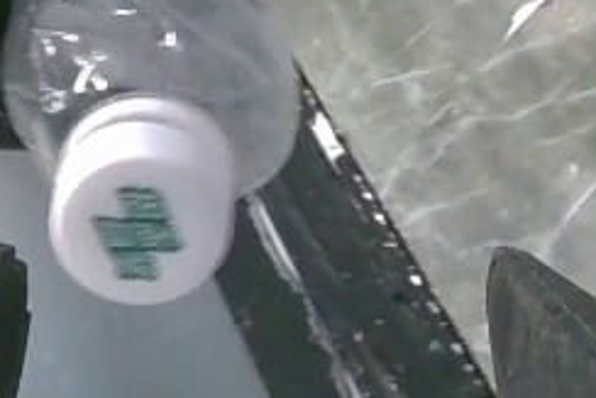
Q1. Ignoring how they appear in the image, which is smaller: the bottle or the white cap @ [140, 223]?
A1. white cap

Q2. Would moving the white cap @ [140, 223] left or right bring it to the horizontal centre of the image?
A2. right

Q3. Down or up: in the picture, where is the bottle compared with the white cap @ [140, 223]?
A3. up

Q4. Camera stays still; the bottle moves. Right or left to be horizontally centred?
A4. right

